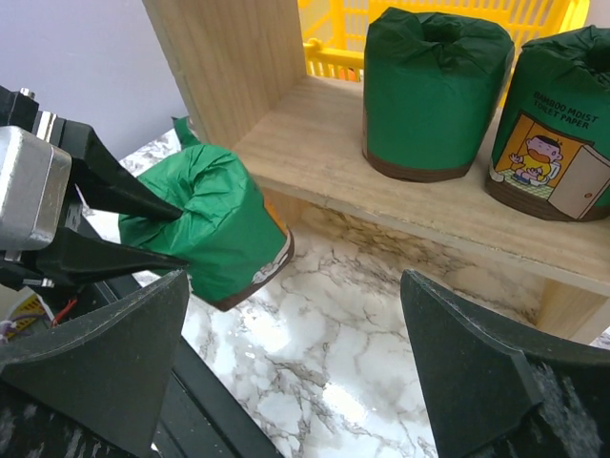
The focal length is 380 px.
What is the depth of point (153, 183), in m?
0.30
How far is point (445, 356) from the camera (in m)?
0.10
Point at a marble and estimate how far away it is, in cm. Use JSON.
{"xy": [315, 355], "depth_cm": 48.0}
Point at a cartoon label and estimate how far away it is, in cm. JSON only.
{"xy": [558, 167], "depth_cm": 26.8}
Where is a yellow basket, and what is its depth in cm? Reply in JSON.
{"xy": [334, 24], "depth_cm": 77.0}
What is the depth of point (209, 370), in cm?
48.5
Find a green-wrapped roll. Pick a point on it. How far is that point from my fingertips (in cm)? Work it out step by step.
Where the fingertips would meet: pixel (292, 280), depth ~ 14.9 cm
Green-wrapped roll: pixel (437, 67), depth ~ 26.5 cm
Forward = object depth - fingertip depth = 26.5 - 14.9 = 11.6 cm
Right of the fingertips ~ 9.8 cm
Down from the fingertips ~ -13.6 cm
Distance = sqrt(forward**2 + right**2 + down**2) = sqrt(11.6**2 + 9.8**2 + (-13.6)**2) = 20.4 cm
